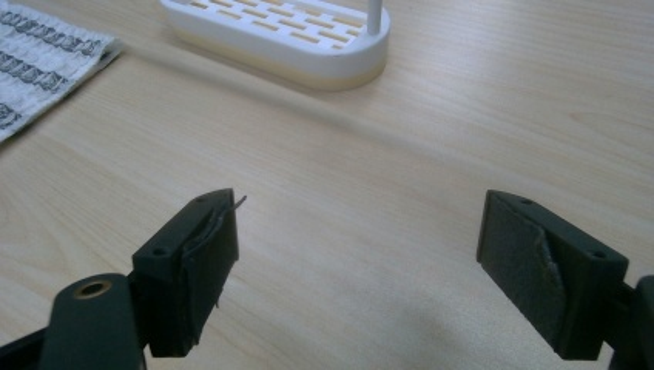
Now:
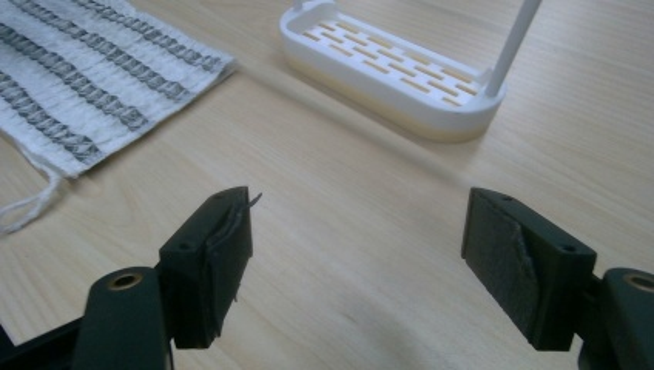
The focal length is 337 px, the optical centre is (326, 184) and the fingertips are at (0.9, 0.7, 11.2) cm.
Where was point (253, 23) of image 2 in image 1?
[142, 1]
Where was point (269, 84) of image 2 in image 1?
[158, 60]
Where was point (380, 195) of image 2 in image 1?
[272, 152]
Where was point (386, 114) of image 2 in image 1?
[278, 71]
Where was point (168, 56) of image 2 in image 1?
[45, 46]
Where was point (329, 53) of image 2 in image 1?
[217, 18]
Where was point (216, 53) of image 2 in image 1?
[98, 36]
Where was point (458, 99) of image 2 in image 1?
[348, 44]
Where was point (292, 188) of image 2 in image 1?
[181, 161]
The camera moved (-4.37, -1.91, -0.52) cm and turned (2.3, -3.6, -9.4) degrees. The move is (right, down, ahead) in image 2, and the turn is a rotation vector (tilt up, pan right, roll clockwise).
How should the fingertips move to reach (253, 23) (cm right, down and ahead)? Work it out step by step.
Match in image 1: (142, 1)
Lens distortion: small
Without the rotation = (142, 1) rotated by (-2.3, 3.6, 9.4) degrees = (201, -1)
Disparity in x = 201 - 253 = -52 px
Pixels from centre = 201 - 326 = -125 px
Depth = (focal length * move right - pixels from centre * move ahead) / disparity = (337 * (-4.37) - (-125) * (-0.52)) / (-52) = (-1472.69 - 65) / (-52) = -1537.69 / (-52) = 29.6 cm
Right of the camera: about -6.4 cm
Down from the camera: about -14.3 cm
Offset = (right, down, depth) - fingertips = (-6.4, -14.3, 29.6) - (0.9, 0.7, 11.2) = (-7.3, -15.0, 18.4) cm
Between the fingers? no
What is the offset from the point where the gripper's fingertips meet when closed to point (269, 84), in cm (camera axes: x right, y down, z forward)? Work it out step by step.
Match in image 1: (158, 60)
Lens distortion: small
Without the rotation = (158, 60) rotated by (-2.3, 3.6, 9.4) degrees = (206, 55)
Disparity in x = 206 - 269 = -63 px
Pixels from centre = 206 - 326 = -120 px
Depth = (focal length * move right - pixels from centre * move ahead) / disparity = (337 * (-4.37) - (-120) * (-0.52)) / (-63) = (-1472.69 - 62.4) / (-63) = -1535.09 / (-63) = 24.4 cm
Right of the camera = (x - centre x) * depth / focal length = (269 - 326) * 24.4 / 337 = -4.1 cm
Down from the camera = (y - centre y) * depth / focal length = (84 - 184) * 24.4 / 337 = -7.2 cm
Offset = (right, down, depth) - fingertips = (-4.1, -7.2, 24.4) - (0.9, 0.7, 11.2) = (-5.0, -7.9, 13.2) cm
Between the fingers? no
